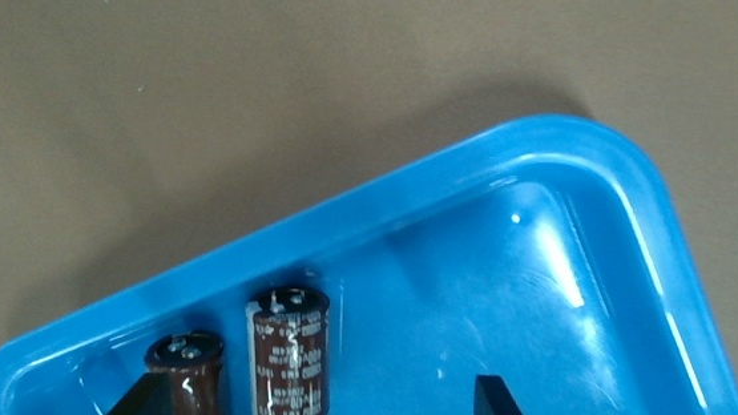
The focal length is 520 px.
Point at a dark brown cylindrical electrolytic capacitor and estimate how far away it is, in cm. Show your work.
Location: (287, 318)
Opposite edges: (250, 360), (327, 360)
Size in the image = 327 - 250 = 77 px
True size ≈ 2.7 cm
Depth = focal length · true size / size in the image = 520 · 2.7 / 77 = 18.2 cm
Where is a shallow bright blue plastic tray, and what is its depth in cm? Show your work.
Location: (520, 256)
Opposite edges: (67, 317), (710, 318)
Size in the image = √((710 - 67)² + (318 - 317)²) = 643 px
True size ≈ 20.9 cm
Depth = focal length · true size / size in the image = 520 · 20.9 / 643 = 16.9 cm
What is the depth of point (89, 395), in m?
0.226
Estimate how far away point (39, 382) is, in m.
0.203
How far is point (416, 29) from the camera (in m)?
0.172
